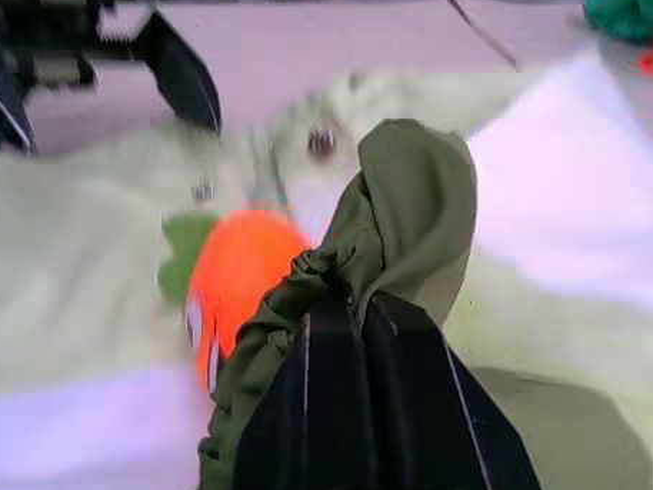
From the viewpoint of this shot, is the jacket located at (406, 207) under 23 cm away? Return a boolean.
True
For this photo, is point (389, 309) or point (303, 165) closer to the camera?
Point (389, 309)
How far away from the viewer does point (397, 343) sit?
About 7.5 cm
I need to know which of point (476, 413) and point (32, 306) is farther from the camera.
Point (32, 306)
